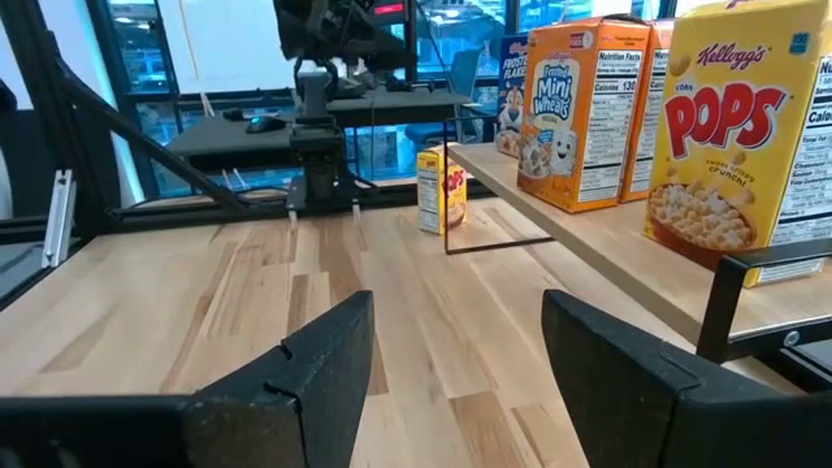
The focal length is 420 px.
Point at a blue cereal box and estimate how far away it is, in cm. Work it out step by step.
Position in the image: (515, 43)
Endpoints: (507, 153), (514, 35)
Apparent size = √((514 - 507)² + (153 - 35)²) = 118 px
Physical size ≈ 11.9 cm
Distance = focal length · physical size / apparent size = 420 · 11.9 / 118 = 42.4 cm
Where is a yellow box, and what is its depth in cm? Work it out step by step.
Position in the image: (432, 161)
Endpoints: (442, 147), (442, 233)
Apparent size = 233 - 147 = 86 px
Physical size ≈ 12.9 cm
Distance = focal length · physical size / apparent size = 420 · 12.9 / 86 = 63.0 cm
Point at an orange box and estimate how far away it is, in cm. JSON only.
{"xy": [654, 69], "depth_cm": 27.1}
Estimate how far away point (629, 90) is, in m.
0.270
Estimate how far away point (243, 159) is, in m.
1.037
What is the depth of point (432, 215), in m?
0.638
